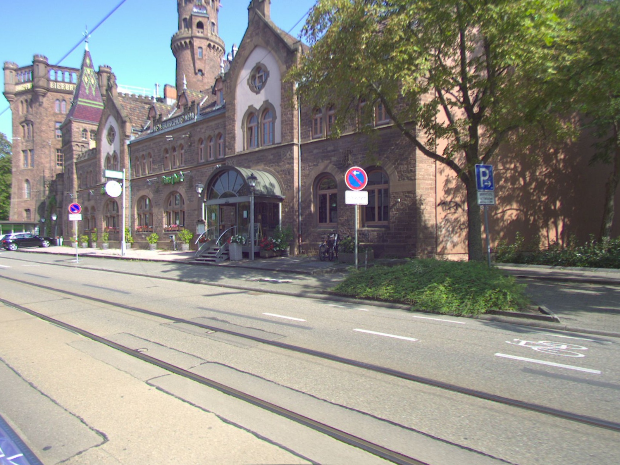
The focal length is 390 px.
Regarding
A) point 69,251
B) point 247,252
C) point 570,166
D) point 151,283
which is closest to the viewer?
point 151,283

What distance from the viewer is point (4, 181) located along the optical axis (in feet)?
227

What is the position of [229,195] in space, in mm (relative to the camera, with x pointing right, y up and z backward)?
(-4302, 1882, -20296)

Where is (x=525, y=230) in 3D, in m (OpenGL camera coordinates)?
(9.39, 0.07, -17.46)

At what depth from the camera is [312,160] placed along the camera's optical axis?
18.1 metres

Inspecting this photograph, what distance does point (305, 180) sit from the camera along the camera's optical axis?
18299mm

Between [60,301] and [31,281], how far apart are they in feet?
19.7

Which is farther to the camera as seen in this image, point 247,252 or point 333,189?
point 333,189

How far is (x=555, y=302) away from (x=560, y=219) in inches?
476

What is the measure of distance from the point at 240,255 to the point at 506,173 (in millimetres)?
12002

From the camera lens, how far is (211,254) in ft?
60.0

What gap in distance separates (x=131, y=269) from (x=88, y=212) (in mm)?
20221

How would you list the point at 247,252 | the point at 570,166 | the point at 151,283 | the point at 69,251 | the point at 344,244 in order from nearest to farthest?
the point at 151,283, the point at 344,244, the point at 247,252, the point at 570,166, the point at 69,251

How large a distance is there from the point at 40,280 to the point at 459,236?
15922 mm

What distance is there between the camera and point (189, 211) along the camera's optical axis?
24.2m

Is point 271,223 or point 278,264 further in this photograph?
point 271,223

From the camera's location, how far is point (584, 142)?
19.4m

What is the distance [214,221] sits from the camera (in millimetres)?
19008

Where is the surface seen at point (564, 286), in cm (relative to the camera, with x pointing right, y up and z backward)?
(663, -138, -1048)

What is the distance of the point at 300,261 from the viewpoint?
16407mm

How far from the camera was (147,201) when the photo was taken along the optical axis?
27584 mm

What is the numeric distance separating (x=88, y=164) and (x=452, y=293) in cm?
3526

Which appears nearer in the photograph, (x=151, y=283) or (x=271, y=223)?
(x=151, y=283)
